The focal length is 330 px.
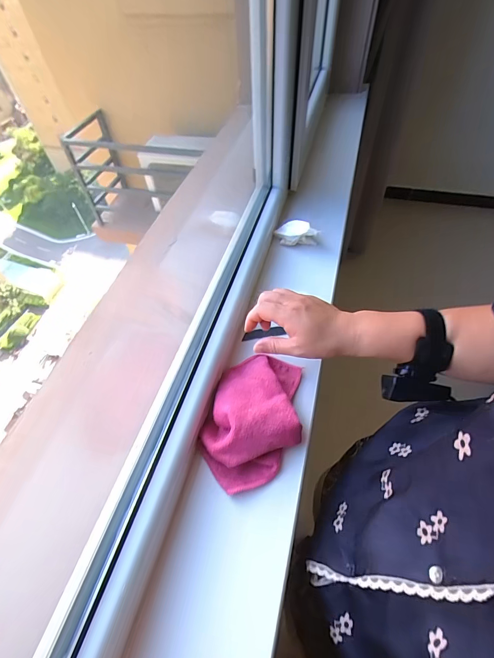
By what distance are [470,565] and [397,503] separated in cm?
8.6

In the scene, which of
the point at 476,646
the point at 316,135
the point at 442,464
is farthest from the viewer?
the point at 316,135

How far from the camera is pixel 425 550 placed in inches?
9.78

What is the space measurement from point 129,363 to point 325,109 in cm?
91.0

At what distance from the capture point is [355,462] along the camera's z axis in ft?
1.386

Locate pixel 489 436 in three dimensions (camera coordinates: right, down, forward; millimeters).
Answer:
(162, 72, 217)

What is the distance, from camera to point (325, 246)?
1.962 feet

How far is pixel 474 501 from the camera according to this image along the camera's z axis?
217 mm

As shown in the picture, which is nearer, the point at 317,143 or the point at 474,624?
the point at 474,624

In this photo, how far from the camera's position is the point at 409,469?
0.987ft

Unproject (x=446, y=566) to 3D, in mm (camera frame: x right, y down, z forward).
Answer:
(138, 165, 226)

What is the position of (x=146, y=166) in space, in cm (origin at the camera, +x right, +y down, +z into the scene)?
(-65.0, -105.5, 211.0)

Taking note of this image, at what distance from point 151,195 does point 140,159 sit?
220 mm

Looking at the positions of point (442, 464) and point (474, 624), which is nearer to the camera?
point (474, 624)

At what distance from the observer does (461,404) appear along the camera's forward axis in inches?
15.79

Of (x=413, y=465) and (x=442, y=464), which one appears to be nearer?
(x=442, y=464)

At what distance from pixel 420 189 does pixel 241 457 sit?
238.3cm

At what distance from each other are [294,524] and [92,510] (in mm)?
234

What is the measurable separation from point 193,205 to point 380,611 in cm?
84.6

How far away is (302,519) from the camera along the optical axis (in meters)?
0.695

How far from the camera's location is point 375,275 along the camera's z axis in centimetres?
207.0

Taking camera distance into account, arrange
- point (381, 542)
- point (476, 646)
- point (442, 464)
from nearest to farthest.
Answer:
point (476, 646) → point (442, 464) → point (381, 542)

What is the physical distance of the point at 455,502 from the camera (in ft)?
0.767
